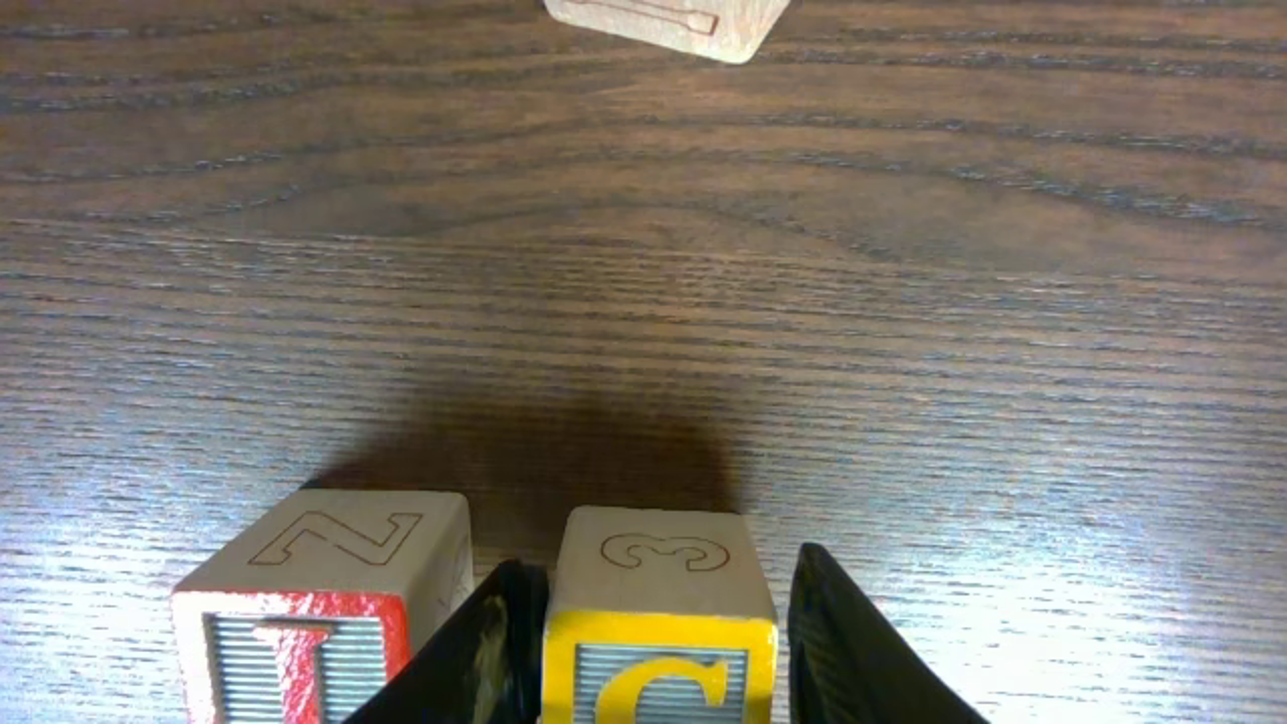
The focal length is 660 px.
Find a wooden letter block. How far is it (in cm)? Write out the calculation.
Location: (664, 620)
Opposite edges: (547, 615), (775, 615)
Span in the image = 775 − 547 = 228 px
Real span ≈ 2.7 cm
Depth = focal length × real span ÷ span in the image = 660 × 2.7 ÷ 228 = 7.8 cm
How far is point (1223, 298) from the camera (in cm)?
10.2
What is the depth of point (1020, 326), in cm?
10.4
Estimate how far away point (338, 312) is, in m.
0.104
